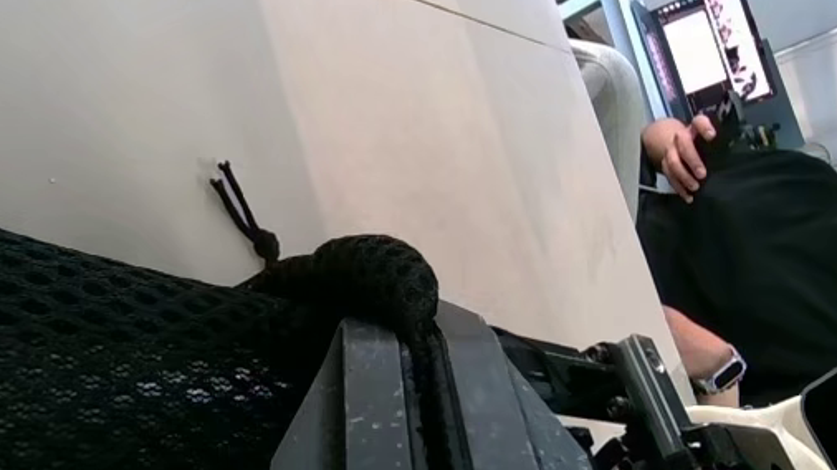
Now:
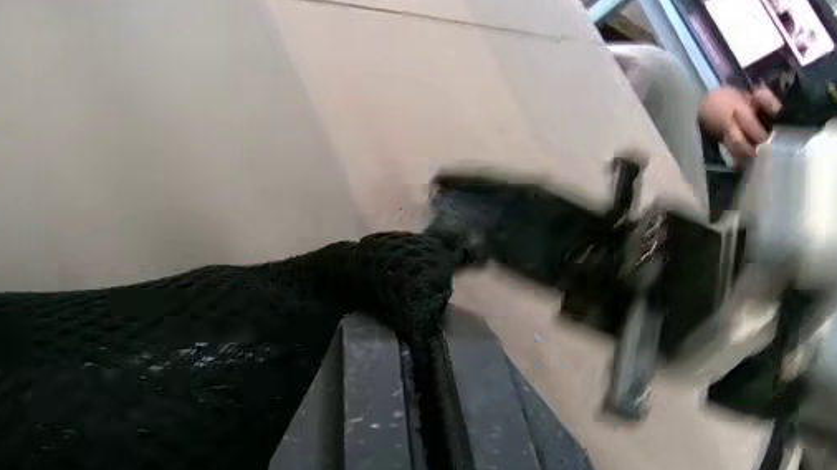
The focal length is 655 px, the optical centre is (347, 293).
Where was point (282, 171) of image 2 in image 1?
[242, 148]
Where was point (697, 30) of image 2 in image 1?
[652, 49]
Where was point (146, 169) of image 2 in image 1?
[92, 128]
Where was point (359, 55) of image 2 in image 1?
[339, 28]
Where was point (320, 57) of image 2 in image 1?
[298, 23]
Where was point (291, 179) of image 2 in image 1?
[252, 158]
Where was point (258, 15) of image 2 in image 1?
out of view
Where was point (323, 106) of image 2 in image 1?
[295, 80]
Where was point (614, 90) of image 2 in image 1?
[575, 101]
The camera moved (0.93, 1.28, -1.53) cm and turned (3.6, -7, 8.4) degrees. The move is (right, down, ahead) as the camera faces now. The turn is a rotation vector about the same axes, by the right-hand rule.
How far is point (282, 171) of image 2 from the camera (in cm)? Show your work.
Same point in image 1: (242, 148)
Lens distortion: small
Without the rotation = (242, 148) rotated by (-3.6, 7, -8.4) degrees = (307, 203)
Disparity in y = 203 − 171 = 32 px
Pixels from centre = 203 − 293 = -90 px
Depth = (focal length × move down − pixels from centre × move ahead) ÷ disparity = (655 × 1.28 − (-90) × (-1.53)) ÷ 32 = (838.4 − 137.7) ÷ 32 = 700.7 ÷ 32 = 21.9 cm
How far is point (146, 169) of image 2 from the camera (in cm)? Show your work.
Same point in image 1: (92, 128)
Lens distortion: small
Without the rotation = (92, 128) rotated by (-3.6, 7, -8.4) degrees = (166, 208)
Disparity in y = 208 − 169 = 39 px
Pixels from centre = 208 − 293 = -85 px
Depth = (focal length × move down − pixels from centre × move ahead) ÷ disparity = (655 × 1.28 − (-85) × (-1.53)) ÷ 39 = (838.4 − 130.05) ÷ 39 = 708.35 ÷ 39 = 18.2 cm
